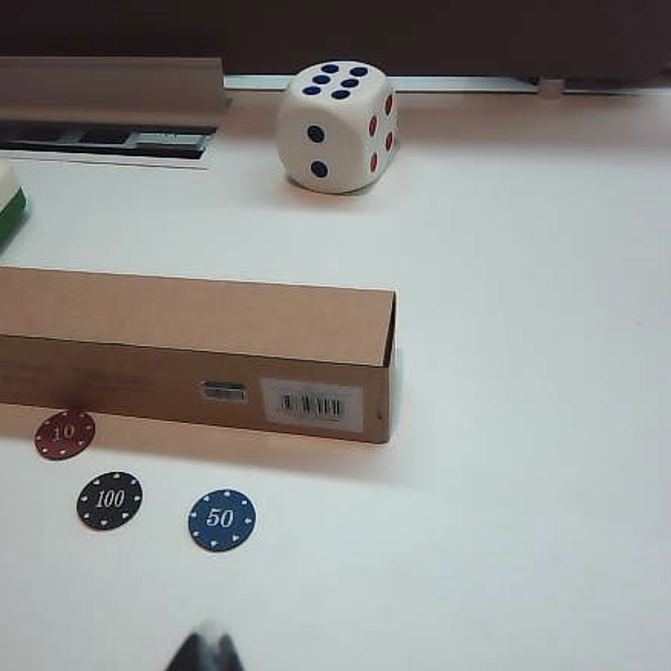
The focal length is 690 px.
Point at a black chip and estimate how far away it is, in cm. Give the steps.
Location: (109, 501)
Edge pixels: (77, 500), (141, 500)
Apparent size = 141 − 77 = 64 px
Actual size ≈ 3.9 cm
Depth = focal length × actual size / apparent size = 690 × 3.9 / 64 = 42.0 cm
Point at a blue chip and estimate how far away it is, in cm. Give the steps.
Location: (219, 521)
Edge pixels: (197, 544), (245, 496)
Apparent size = √((245 − 197)² + (544 − 496)²) = 68 px
Actual size ≈ 3.9 cm
Depth = focal length × actual size / apparent size = 690 × 3.9 / 68 = 39.6 cm
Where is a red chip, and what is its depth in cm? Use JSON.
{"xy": [66, 435], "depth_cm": 45.0}
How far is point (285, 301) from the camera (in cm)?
41.9
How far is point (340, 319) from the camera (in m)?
0.40
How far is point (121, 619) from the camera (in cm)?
36.3
